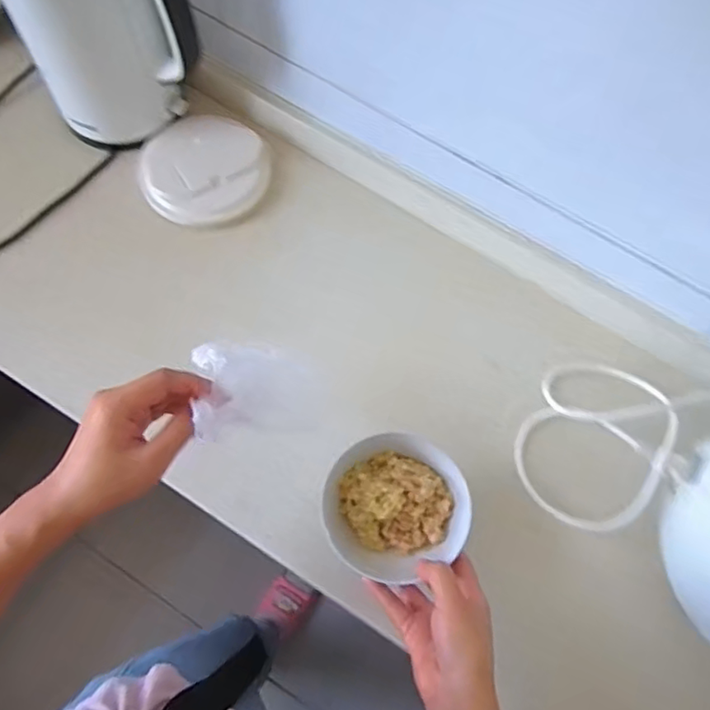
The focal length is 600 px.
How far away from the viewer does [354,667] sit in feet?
4.008

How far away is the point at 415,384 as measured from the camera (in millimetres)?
745

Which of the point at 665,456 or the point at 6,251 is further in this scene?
the point at 6,251

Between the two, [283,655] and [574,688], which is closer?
[574,688]

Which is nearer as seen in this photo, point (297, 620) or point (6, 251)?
point (6, 251)

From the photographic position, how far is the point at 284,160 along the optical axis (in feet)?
2.293

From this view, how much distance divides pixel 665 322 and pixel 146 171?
1.935 feet

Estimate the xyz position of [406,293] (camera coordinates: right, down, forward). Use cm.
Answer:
(6.6, -7.6, 73.8)

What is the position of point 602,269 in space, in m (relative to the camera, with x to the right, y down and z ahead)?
(0.257, -0.089, 0.609)

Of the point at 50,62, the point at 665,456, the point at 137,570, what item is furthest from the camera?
the point at 137,570

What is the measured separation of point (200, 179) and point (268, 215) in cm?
8.4

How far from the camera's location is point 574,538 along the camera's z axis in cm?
72.3

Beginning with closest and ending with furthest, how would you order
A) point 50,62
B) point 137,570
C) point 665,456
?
point 665,456 < point 50,62 < point 137,570

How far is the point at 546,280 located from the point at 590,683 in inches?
18.09

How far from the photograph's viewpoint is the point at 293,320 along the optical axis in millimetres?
728

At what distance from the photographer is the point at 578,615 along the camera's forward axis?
705 mm

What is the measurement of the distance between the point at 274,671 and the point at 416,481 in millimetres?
919

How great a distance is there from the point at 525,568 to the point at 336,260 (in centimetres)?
44.2

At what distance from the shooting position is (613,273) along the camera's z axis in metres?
0.604

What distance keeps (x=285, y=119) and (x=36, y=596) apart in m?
0.963

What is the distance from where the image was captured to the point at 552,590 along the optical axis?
72.1 centimetres

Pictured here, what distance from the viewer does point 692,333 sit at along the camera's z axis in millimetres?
591

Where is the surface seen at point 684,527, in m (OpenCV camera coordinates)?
(0.290, 0.150, 0.519)
